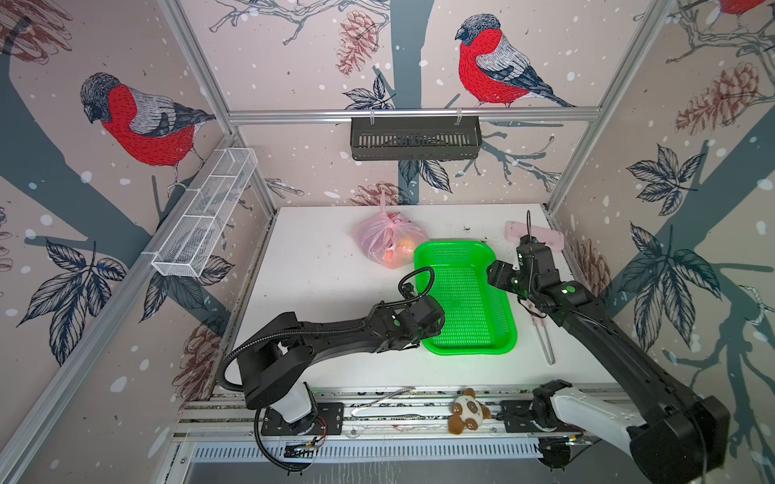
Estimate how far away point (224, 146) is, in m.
0.937
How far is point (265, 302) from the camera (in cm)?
97.9
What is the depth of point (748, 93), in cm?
55.2
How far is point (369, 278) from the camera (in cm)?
103.4
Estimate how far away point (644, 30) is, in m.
0.777
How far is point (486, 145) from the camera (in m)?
1.085
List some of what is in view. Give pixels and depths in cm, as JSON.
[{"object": "plush panda toy", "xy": [468, 411], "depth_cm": 72.9}, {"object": "black hanging wire basket", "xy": [372, 138], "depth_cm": 97.4}]
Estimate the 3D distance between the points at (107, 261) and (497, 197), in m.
1.243
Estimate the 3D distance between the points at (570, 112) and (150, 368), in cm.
136.0
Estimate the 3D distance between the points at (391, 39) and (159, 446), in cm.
119.2
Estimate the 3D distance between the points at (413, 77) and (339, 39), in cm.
24.0
